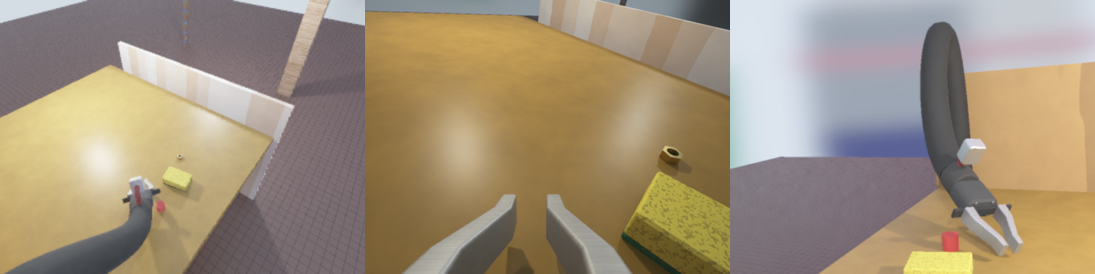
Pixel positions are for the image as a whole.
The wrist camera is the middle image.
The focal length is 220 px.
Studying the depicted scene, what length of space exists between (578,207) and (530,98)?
185mm

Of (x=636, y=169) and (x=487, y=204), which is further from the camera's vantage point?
(x=636, y=169)

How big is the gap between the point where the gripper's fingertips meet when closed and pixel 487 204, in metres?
0.04

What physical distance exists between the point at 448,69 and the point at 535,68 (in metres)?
0.15

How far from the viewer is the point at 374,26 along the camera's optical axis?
49.3 cm

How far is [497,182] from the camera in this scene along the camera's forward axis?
0.606 ft

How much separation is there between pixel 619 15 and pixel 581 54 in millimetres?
253

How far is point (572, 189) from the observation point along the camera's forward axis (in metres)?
0.19

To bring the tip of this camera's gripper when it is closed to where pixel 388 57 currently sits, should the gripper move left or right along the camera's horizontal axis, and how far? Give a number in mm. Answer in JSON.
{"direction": "left", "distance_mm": 259}

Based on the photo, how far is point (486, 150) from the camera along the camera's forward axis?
215 millimetres

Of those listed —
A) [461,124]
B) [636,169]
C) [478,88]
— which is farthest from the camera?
[478,88]

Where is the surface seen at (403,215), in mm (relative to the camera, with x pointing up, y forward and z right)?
(-55, 151, -101)

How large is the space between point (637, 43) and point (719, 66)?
226 millimetres

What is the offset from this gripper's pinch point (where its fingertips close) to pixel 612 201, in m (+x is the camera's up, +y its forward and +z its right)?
(-0.006, 0.040, 0.067)

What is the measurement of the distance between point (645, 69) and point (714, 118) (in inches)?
8.40

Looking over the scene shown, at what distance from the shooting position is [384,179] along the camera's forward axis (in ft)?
0.57

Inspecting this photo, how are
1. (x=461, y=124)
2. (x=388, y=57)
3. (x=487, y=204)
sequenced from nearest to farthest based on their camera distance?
(x=487, y=204) < (x=461, y=124) < (x=388, y=57)

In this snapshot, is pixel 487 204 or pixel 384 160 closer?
pixel 487 204

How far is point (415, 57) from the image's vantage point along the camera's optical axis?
0.38 m

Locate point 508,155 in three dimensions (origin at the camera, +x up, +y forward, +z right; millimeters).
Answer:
(-18, 214, -38)

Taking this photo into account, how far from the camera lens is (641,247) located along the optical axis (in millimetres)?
150

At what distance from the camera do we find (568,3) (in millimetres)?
802

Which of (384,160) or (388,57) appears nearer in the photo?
(384,160)

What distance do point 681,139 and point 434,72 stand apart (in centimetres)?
37.3

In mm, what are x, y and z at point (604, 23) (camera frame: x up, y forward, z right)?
(373, 712, 189)

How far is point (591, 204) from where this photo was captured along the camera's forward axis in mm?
180
